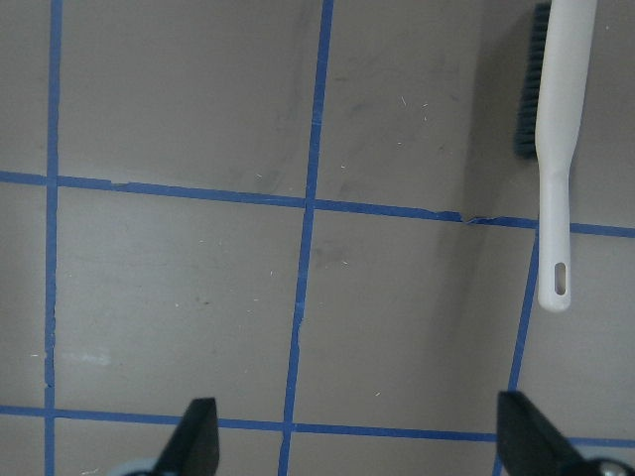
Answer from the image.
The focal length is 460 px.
Q1. To center the white brush handle at (571, 17) on the gripper's axis, what sideways and vertical motion is required? Report lengths in mm. A rough figure will do.
A1. Right: 195 mm and up: 218 mm.

Q2. How far should the end effector advance along its axis to be level with the white brush handle at (571, 17)? Report lengths in mm. A rough figure will do.
A2. 246 mm.

